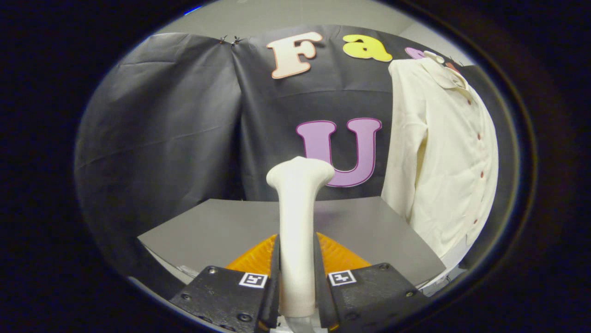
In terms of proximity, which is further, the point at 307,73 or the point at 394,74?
the point at 307,73

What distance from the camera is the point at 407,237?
16.7cm

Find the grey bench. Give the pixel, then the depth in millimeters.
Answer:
(221, 226), 261 millimeters

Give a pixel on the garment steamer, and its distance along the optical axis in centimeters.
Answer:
[298,222], 13.7 centimeters

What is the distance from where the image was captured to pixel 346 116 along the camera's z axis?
50.6cm

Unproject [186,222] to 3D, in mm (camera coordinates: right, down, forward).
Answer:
(-265, 134, 266)

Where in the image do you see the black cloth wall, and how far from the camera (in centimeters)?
(175, 129), 35.0 centimeters

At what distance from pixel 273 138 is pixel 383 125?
43.3 cm

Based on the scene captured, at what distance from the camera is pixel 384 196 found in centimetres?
31.3

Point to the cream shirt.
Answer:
(443, 152)

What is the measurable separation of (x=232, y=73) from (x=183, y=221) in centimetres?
68.3

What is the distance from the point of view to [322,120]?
531 mm

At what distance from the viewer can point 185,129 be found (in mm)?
379

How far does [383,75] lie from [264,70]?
50.9 centimetres

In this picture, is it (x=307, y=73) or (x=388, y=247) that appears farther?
(x=307, y=73)

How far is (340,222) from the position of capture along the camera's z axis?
0.260 m

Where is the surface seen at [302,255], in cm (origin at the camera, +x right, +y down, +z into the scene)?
(0.3, 7.9, 11.0)

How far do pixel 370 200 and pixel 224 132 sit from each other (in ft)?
1.685

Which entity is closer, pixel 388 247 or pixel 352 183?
pixel 388 247

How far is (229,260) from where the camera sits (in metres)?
0.161

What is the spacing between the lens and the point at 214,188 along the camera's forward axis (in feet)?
1.453
